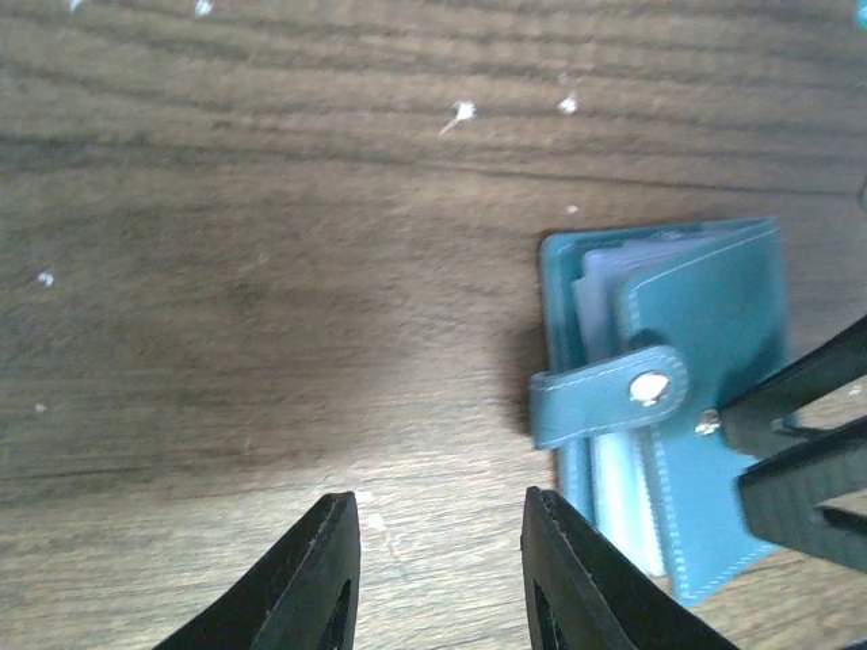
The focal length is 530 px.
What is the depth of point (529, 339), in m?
0.16
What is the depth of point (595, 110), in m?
0.16
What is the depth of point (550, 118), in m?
0.15
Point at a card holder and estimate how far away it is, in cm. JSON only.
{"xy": [675, 305], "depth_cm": 14.5}
